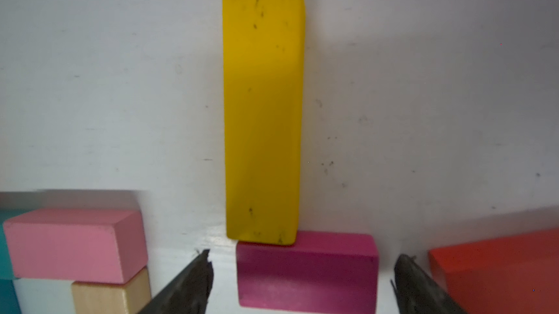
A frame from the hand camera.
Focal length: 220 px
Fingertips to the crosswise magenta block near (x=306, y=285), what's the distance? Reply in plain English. approx 0.7 cm
